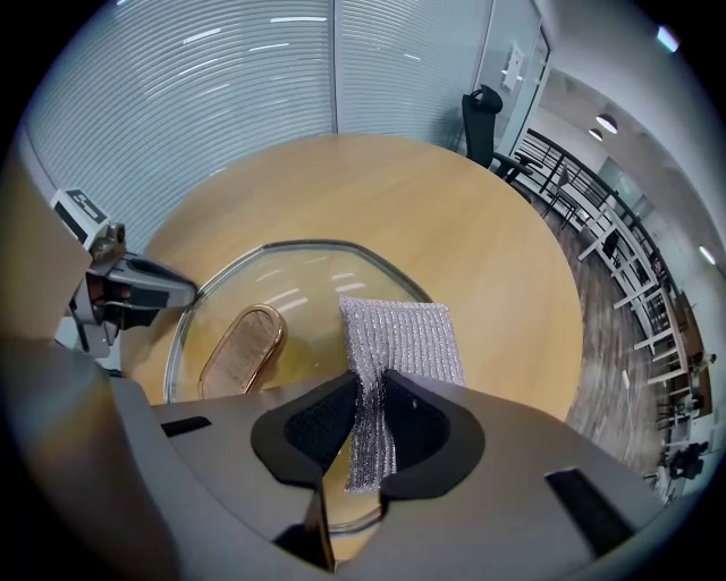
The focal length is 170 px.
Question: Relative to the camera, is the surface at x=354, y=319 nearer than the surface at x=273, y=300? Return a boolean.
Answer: True

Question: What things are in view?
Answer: Silvery cloth pad, glass lid or dish, copper-coloured oval object, round table, grippers, office chair

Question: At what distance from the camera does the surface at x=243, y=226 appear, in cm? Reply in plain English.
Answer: I'd estimate 23.5 centimeters.

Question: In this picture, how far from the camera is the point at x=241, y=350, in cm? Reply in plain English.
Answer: 8.1 centimeters from the camera.

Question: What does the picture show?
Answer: A gripper holds a silvery ribbed cloth over a round wooden table with a clear glass piece and a copper-coloured oval object, in an office-like room.

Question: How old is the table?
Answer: The photo can't show how old the table is.

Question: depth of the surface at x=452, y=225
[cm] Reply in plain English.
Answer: Roughly 24.4 centimeters.

